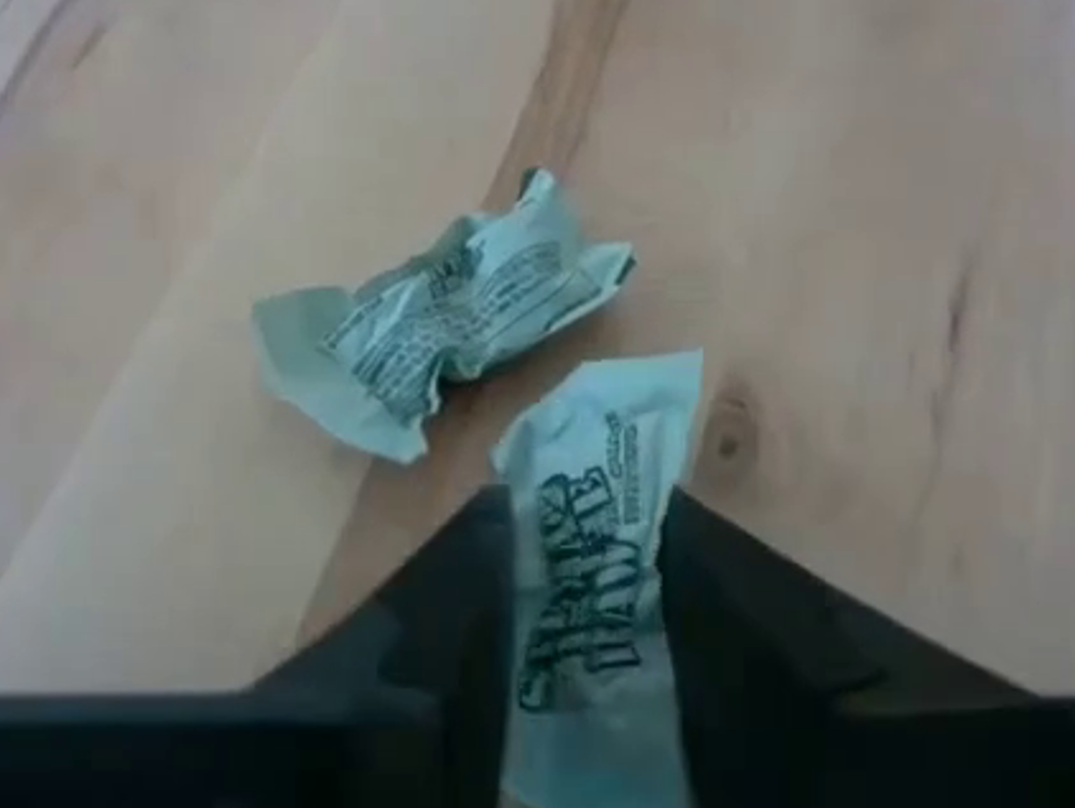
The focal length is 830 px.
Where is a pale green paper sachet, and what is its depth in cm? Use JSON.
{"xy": [508, 281], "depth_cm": 11.5}
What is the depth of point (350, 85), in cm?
14.7
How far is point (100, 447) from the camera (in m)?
0.121
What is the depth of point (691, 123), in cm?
13.8
